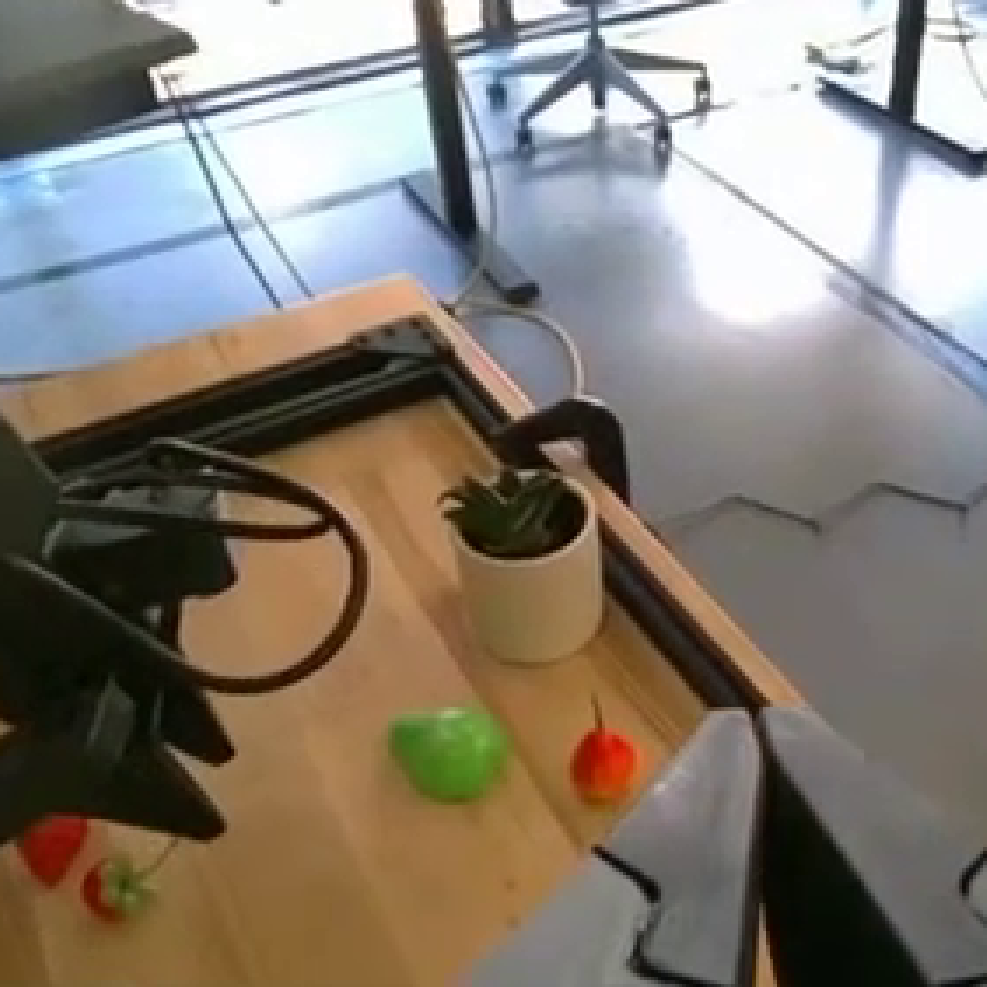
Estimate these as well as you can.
Query: For a two-finger grasp, how wide is the green fruit (cm)?
Result: Approx. 5.5cm.
Query: For a two-finger grasp, how wide is the small potted plant (cm)?
Result: Approx. 7.3cm.
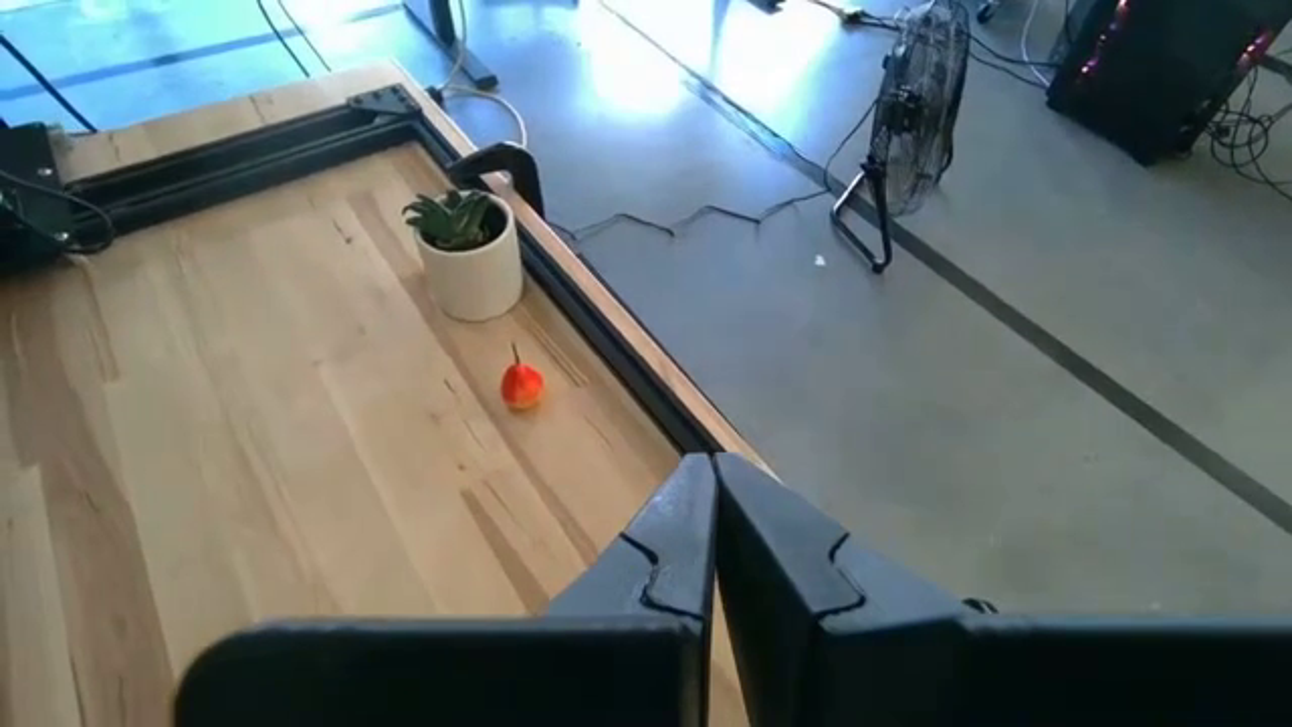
Query: For a two-finger grasp, how wide is the potted plant (cm)?
Result: Approx. 7.0cm.
